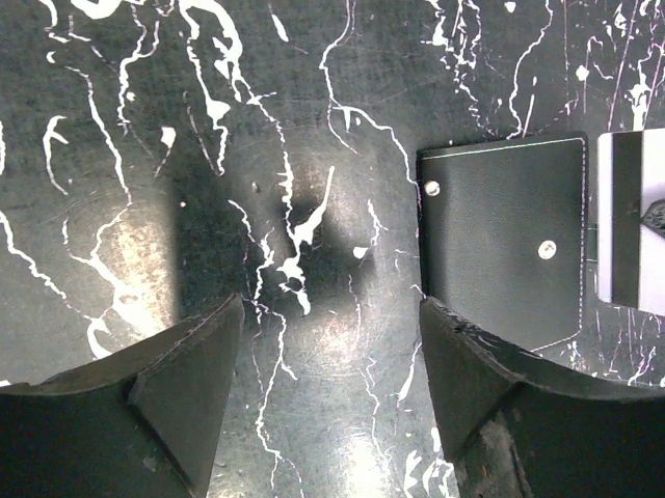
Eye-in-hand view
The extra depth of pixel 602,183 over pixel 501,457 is 112 mm.
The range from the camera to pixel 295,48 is 157 mm.
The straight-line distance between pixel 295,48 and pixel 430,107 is 62 mm.
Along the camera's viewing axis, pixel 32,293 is 151 mm out.
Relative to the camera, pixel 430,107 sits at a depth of 175 mm.
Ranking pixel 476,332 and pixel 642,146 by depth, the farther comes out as pixel 642,146.
